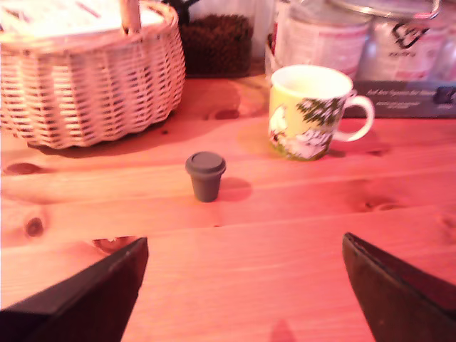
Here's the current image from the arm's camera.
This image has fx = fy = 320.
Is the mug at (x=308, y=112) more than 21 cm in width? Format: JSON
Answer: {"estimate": false}
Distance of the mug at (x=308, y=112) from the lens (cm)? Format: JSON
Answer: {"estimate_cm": 31.3}
